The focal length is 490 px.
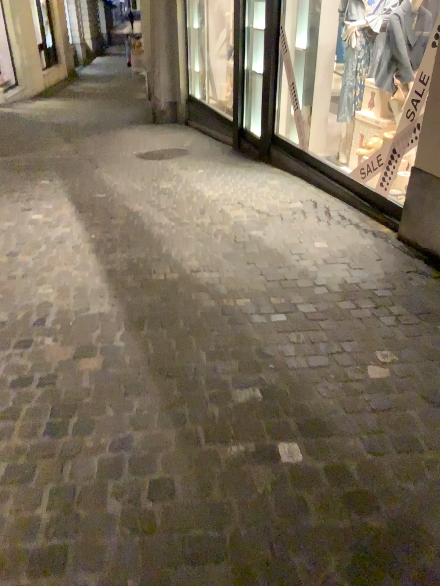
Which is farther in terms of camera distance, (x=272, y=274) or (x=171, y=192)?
(x=171, y=192)

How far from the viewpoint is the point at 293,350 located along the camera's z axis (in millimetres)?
2193

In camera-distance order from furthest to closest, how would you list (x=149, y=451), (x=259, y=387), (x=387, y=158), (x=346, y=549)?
(x=387, y=158)
(x=259, y=387)
(x=149, y=451)
(x=346, y=549)

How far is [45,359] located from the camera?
2.17 metres

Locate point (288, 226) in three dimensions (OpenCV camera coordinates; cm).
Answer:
(55, -47, 385)

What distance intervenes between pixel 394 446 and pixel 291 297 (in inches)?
45.2

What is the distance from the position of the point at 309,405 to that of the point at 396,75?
10.9ft

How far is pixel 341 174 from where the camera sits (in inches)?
178

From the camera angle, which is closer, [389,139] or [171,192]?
[389,139]

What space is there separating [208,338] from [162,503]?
0.93m

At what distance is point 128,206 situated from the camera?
447 centimetres

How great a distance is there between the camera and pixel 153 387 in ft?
6.46

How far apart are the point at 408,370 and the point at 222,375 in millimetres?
777

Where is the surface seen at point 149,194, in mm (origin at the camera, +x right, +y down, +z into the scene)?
(-692, -910, 4809)

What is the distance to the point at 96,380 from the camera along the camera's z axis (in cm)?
202

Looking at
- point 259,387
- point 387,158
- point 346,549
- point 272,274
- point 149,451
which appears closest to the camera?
point 346,549

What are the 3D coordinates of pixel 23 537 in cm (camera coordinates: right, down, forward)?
(-55, 71, 137)

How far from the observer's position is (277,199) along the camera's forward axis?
451 centimetres

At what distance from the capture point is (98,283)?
2914 mm

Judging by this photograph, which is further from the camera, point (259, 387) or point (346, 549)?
point (259, 387)

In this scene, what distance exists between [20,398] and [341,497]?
4.11 ft

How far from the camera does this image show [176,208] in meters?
4.37

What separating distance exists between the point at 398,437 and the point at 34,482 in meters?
1.22
